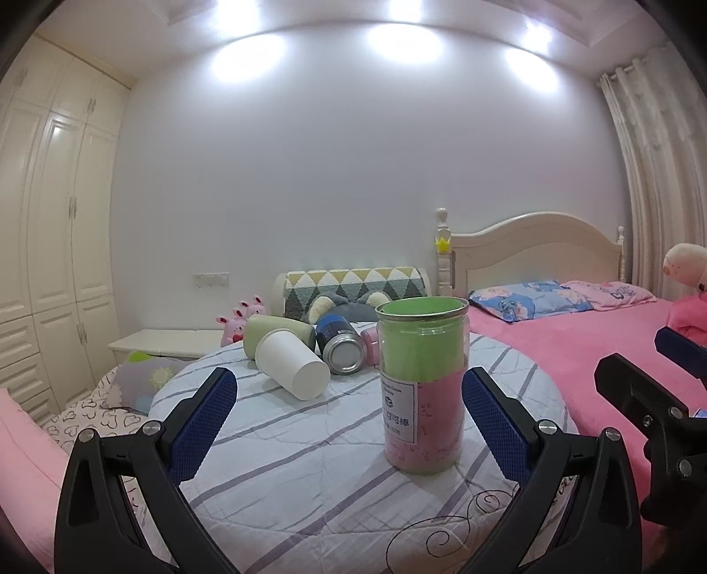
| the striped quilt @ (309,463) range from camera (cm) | 18.9 |
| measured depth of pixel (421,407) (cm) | 16.5 |
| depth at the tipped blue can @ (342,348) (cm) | 36.5 |
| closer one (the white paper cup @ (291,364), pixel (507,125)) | white paper cup @ (291,364) |
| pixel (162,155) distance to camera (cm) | 133.4 |
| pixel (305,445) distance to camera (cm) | 21.4 |
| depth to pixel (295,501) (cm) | 14.6 |
